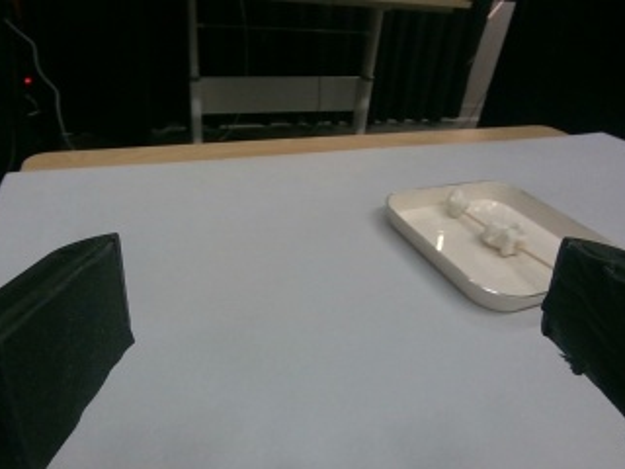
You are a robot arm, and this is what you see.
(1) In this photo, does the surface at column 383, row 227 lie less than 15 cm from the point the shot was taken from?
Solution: No
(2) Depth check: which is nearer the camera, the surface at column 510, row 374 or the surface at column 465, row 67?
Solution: The surface at column 510, row 374
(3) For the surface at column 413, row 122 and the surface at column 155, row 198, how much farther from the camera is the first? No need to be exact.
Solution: 231 cm
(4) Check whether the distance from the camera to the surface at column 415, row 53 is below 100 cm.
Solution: No
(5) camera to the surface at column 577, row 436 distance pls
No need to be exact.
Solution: 21 cm
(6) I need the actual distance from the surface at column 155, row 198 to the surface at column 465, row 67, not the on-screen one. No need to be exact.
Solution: 264 cm
